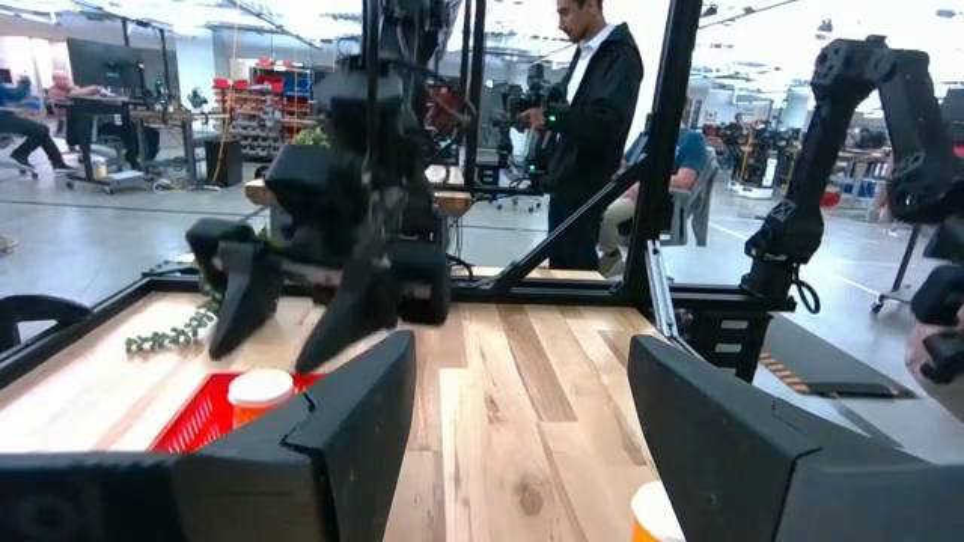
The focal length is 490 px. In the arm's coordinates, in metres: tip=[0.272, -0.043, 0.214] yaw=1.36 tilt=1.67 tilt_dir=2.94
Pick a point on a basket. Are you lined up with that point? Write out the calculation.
Basket: pixel (202, 422)
Spot straight below the gripper: below the image
Gap right in the image ≈ -0.216 m
Gap up in the image ≈ 0.227 m
Image right, in the arm's axes = (cos(yaw), sin(yaw)) = (cos(1.36), sin(1.36)) = (0.209, 0.978)
Image up, in the arm's axes = (-sin(yaw), cos(yaw)) = (-0.978, 0.209)
Move = gap right × image right + gap up × image up = -0.216 × (0.209, 0.978) + 0.227 × (-0.978, 0.209) = (-0.267, -0.164) m
Goal = tip + move = (0.272, -0.043) + (-0.267, -0.164) = (0.005, -0.207) m
Distance to move = √((-0.267)² + (-0.164)²) = 0.313 m
Lined up (within 0.02 m)? 0.313 ≥ 0.02, so no
